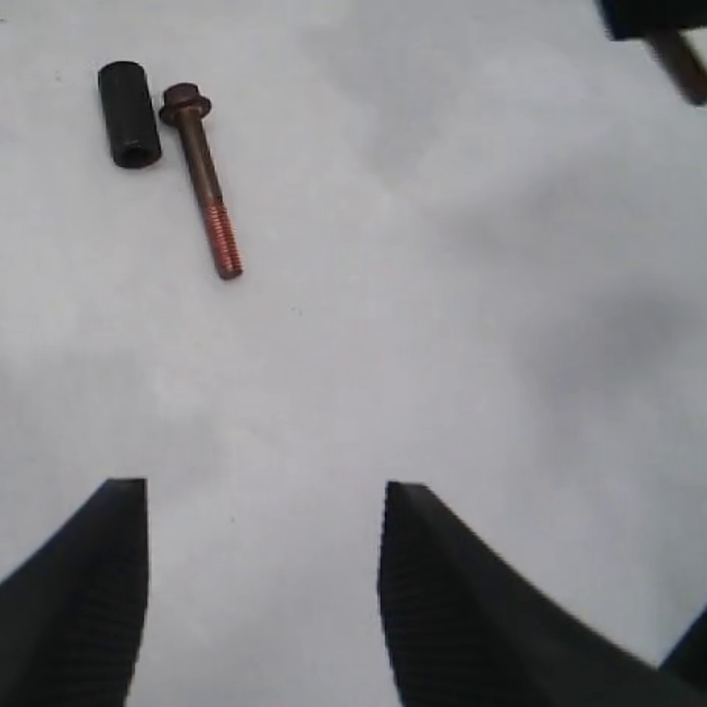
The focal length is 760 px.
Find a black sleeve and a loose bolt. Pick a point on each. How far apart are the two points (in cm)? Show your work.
Black sleeve: pixel (131, 112), depth ≈ 27.5 cm
Loose bolt: pixel (203, 183), depth ≈ 28.7 cm
Gap across the image ≈ 3.4 cm
Depth gap = 28.7 - 27.5 = 1.2 cm
Total distance = √(gap across the image² + depth gap²) = √(3.4² + 1.2²) = 3.6 cm
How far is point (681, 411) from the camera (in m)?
0.38
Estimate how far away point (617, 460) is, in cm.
35.0
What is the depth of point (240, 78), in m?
0.33
